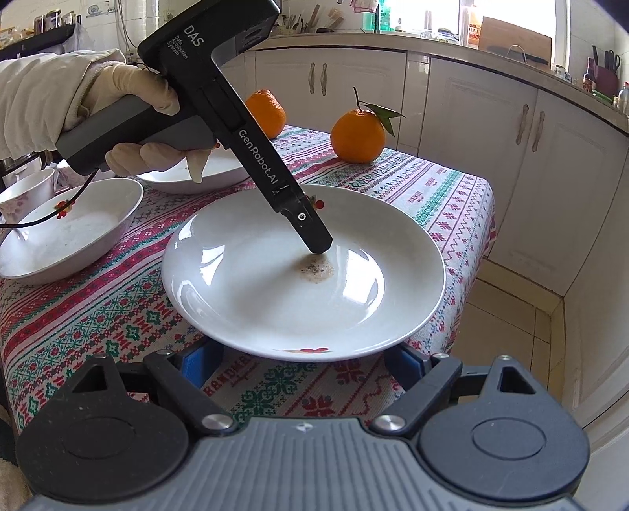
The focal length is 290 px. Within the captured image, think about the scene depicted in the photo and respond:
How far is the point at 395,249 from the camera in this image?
0.21 metres

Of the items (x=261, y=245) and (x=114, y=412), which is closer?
(x=114, y=412)

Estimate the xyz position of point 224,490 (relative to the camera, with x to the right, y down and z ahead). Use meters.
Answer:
(-0.013, 0.037, 0.037)

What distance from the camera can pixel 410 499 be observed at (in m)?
0.04

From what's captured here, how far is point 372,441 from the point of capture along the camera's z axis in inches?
1.94

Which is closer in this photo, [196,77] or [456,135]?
[196,77]

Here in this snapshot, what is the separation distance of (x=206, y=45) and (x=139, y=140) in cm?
8.1

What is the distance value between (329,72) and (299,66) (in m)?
0.15

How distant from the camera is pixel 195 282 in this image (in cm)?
16.4

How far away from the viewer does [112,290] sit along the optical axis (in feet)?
0.63

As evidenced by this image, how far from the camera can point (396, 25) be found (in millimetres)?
1095

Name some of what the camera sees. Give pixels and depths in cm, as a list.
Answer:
- shallow white bowl (66,232): 24.5 cm

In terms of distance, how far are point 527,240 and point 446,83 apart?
62.4 cm

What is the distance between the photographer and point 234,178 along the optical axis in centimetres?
30.3

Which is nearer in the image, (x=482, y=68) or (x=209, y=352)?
(x=209, y=352)

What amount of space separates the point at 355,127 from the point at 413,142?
0.73 meters

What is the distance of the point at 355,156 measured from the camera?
1.283 ft

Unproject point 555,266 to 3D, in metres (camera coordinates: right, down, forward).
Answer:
(0.939, -0.012, 0.795)
